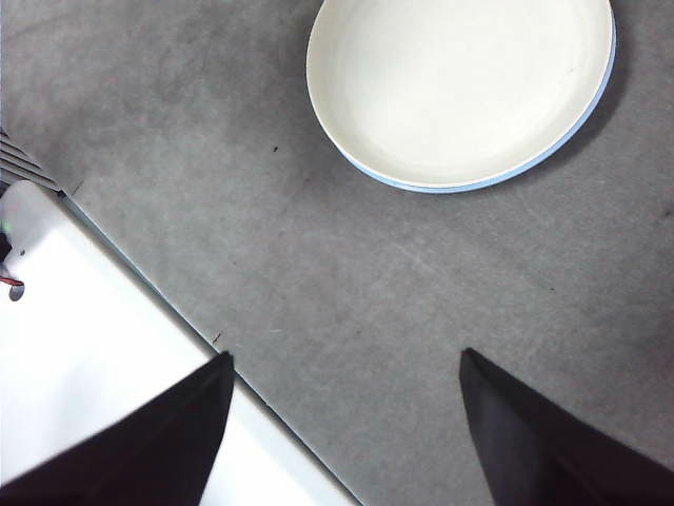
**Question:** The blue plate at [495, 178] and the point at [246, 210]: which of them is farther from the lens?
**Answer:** point at [246, 210]

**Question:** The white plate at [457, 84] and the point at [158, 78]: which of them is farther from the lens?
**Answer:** point at [158, 78]

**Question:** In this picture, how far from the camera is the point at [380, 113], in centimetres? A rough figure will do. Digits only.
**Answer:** 36

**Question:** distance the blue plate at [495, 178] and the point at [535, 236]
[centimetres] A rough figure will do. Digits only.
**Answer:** 4

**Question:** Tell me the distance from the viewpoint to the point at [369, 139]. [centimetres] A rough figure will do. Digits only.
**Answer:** 35

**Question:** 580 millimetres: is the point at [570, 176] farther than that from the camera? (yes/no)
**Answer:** no

